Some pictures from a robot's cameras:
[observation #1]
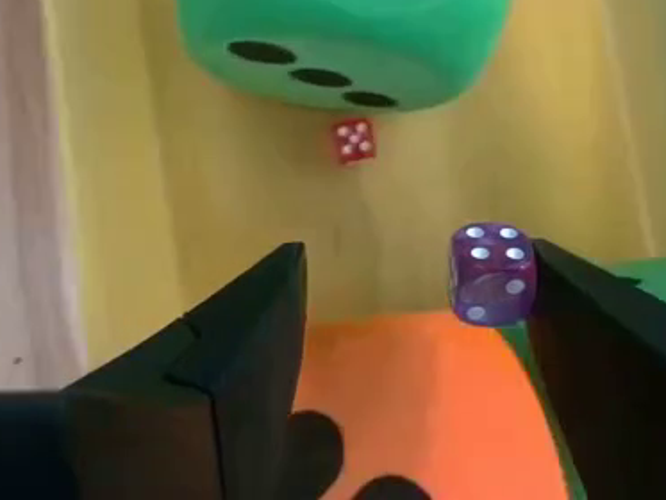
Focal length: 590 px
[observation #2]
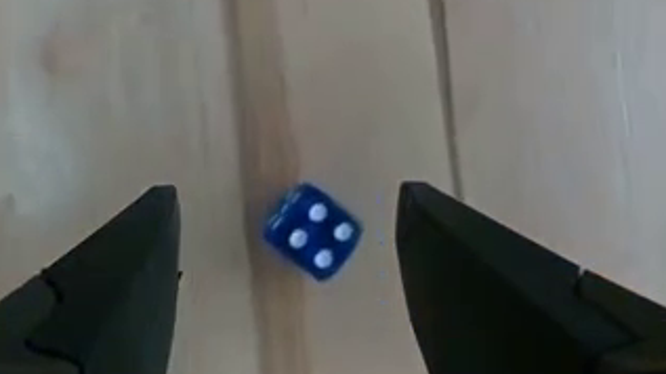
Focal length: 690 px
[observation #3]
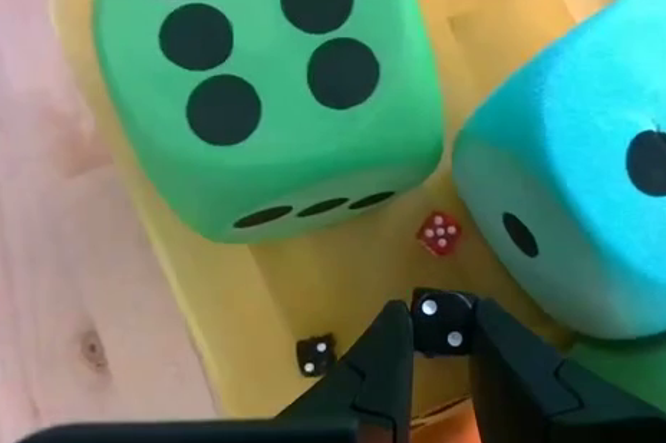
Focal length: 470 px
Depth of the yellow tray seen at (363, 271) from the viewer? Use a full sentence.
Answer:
The distance from the camera to the yellow tray seen at (363, 271) is 18.8 cm.
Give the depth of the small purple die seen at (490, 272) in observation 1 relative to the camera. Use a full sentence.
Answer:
The camera's distance to the small purple die seen at (490, 272) in observation 1 comes out to 9.4 cm.
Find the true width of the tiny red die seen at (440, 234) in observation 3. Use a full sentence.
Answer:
Side to side, the width of the tiny red die seen at (440, 234) in observation 3 is about 1.6 cm.
